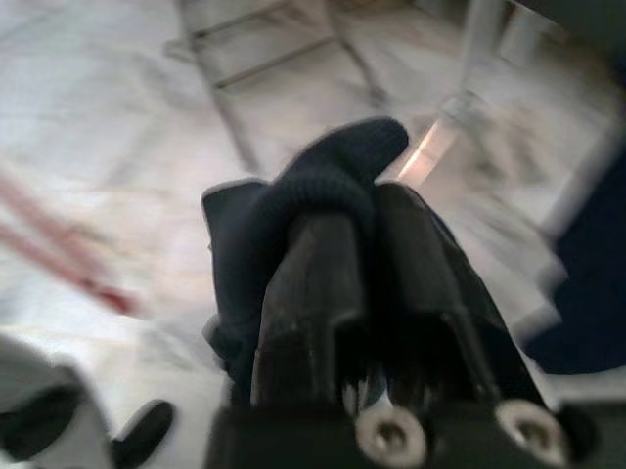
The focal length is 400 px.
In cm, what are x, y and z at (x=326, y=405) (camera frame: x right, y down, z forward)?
(0.2, 2.9, 6.3)

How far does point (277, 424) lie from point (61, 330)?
996 millimetres

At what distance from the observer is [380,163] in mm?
90

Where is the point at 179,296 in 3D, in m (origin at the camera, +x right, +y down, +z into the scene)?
(-0.309, 0.161, 0.908)

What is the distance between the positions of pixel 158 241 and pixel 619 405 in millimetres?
1030

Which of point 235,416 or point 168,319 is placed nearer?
point 235,416

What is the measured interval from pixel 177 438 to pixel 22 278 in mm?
549

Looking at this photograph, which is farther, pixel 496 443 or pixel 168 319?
pixel 168 319

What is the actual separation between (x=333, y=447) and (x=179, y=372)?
85.6 centimetres

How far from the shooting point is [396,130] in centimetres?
9.6

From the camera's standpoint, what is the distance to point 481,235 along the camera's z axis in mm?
1004

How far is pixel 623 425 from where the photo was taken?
5.6 cm

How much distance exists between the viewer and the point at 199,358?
2.728ft

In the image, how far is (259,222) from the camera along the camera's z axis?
78mm

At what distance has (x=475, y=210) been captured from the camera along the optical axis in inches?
41.71

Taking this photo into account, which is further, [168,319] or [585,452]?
[168,319]

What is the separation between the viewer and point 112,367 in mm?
820

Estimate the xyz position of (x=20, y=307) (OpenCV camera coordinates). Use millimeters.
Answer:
(-669, 185, 894)

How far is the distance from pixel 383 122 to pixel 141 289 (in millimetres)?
938

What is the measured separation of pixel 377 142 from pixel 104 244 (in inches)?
41.26

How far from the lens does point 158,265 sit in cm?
95.4
